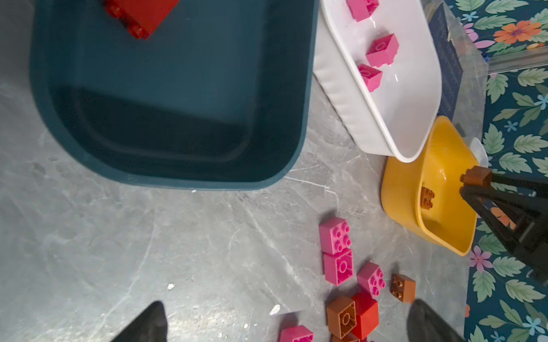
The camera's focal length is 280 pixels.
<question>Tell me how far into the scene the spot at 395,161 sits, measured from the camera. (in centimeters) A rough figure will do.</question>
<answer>roughly 39 cm</answer>
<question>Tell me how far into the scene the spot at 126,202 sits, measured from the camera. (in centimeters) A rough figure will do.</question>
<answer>roughly 21 cm</answer>
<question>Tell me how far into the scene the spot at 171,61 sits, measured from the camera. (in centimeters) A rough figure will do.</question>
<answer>roughly 22 cm</answer>
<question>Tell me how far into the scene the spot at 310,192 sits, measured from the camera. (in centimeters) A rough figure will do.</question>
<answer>roughly 32 cm</answer>
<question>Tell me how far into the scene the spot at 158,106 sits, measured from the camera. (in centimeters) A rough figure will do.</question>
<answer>roughly 21 cm</answer>
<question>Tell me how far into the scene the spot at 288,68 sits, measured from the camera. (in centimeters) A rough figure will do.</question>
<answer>roughly 23 cm</answer>
